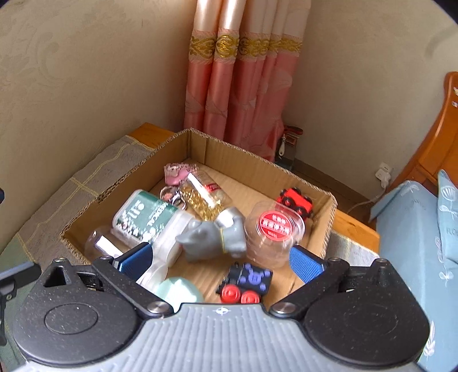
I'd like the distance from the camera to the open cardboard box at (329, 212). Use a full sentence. The z-distance from the camera to the open cardboard box at (329, 212) is 26.4 centimeters.
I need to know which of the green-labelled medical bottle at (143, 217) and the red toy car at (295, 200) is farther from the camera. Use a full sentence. Comparing the green-labelled medical bottle at (143, 217) with the red toy car at (295, 200), the object at greater depth is the red toy car.
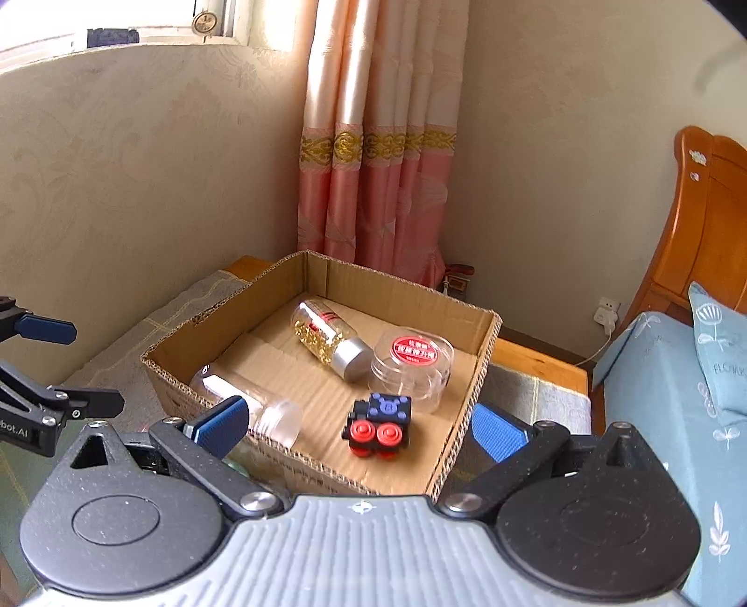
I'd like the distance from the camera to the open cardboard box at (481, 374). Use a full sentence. The z-distance from the camera to the open cardboard box at (481, 374) is 28.3 centimeters.
